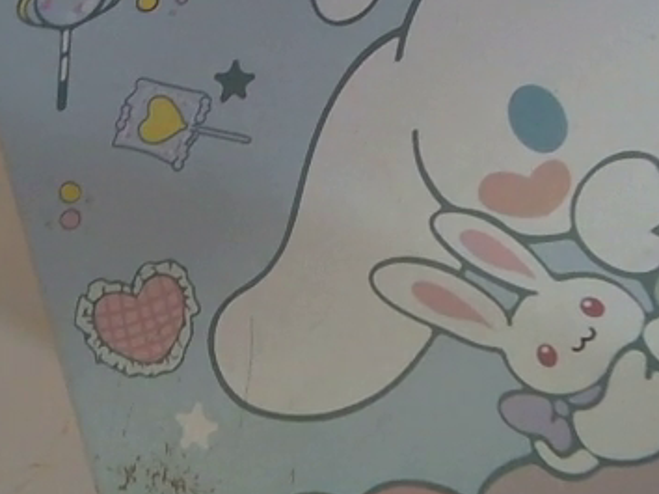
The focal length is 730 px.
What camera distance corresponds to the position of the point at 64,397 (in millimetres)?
195

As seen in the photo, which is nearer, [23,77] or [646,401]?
[646,401]

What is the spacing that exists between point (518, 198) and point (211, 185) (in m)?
0.038

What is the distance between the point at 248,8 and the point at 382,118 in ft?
0.085

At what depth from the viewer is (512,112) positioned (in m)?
0.080

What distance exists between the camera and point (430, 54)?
0.085 m

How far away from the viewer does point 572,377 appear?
0.074m

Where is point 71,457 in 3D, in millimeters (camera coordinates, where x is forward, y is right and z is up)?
(190, -69, -56)

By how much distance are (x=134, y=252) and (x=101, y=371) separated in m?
0.016

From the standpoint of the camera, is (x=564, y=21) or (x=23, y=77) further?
(x=23, y=77)

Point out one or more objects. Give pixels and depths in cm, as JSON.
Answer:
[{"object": "pale blue cartoon tin", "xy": [464, 183], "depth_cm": 8.1}]

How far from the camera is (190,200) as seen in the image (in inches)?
3.73

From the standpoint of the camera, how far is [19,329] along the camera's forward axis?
206mm

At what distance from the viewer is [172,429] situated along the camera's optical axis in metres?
0.090

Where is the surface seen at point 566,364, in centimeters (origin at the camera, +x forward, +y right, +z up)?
(7.4, 2.3, -1.2)

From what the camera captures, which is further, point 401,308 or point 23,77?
point 23,77

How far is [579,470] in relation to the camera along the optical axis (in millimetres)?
72

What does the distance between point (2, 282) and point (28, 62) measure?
11.9cm
